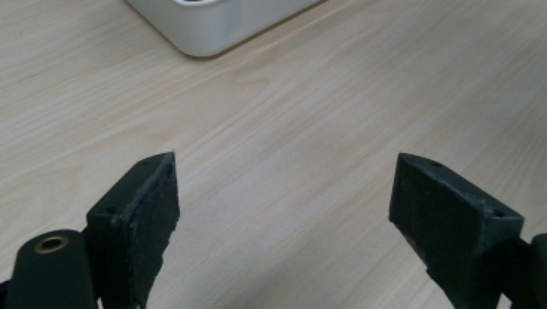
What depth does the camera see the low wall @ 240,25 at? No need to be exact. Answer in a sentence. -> The low wall @ 240,25 sits about 23 centimetres away.
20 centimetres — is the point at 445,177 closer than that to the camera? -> Yes
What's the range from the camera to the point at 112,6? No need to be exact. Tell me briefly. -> Around 26 centimetres.
